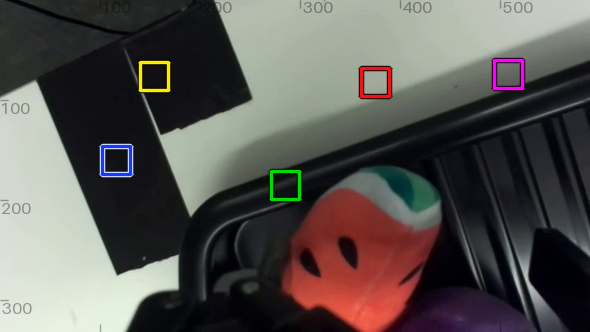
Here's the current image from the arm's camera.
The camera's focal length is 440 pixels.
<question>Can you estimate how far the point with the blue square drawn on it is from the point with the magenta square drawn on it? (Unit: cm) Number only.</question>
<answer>19.4</answer>
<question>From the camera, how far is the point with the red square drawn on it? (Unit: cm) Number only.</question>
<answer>20.4</answer>
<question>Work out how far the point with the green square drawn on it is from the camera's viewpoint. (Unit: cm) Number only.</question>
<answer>18.9</answer>
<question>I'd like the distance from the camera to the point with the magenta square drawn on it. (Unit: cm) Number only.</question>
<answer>19.2</answer>
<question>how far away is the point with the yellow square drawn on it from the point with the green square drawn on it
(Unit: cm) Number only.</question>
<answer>9.1</answer>
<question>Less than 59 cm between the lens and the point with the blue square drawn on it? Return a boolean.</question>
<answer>True</answer>
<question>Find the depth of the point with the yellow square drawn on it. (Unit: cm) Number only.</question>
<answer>22.6</answer>
